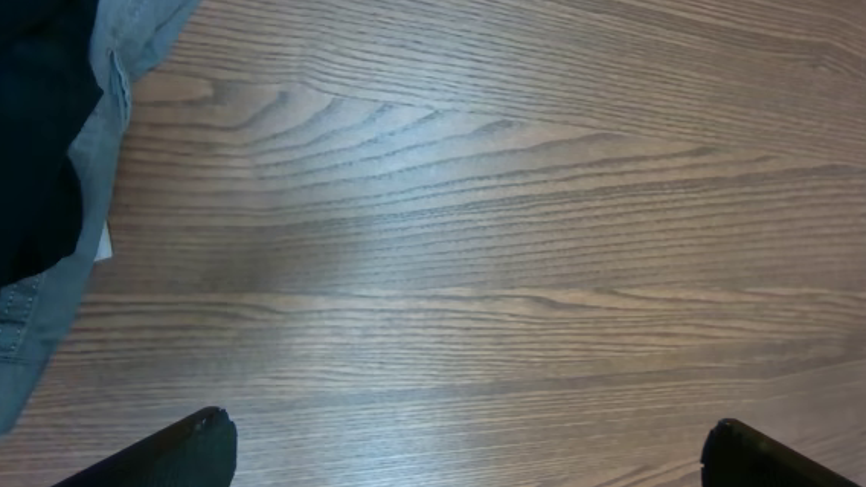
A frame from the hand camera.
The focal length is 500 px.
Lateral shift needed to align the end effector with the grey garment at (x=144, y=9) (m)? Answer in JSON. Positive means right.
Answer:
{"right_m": -0.143}
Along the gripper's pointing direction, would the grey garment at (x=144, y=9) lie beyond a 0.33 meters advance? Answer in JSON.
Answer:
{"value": false}
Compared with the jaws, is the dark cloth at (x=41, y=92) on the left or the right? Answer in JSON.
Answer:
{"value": "left"}
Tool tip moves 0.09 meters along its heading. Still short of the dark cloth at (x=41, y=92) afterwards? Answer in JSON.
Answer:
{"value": true}
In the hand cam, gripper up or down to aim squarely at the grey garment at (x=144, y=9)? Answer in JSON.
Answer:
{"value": "up"}
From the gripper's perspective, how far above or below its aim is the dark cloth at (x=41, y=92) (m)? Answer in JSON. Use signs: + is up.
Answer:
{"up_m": 0.049}
